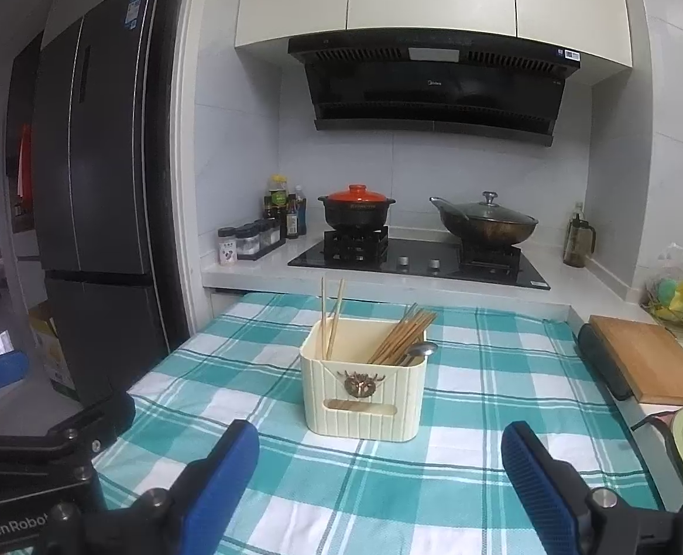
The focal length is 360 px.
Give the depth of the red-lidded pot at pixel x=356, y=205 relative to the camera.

About 1.087 m.

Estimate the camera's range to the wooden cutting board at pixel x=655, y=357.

About 0.460 m.

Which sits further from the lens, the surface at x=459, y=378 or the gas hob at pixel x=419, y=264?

The gas hob at pixel x=419, y=264.

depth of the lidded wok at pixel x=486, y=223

About 0.944 m.

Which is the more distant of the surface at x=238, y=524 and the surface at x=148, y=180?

The surface at x=148, y=180.

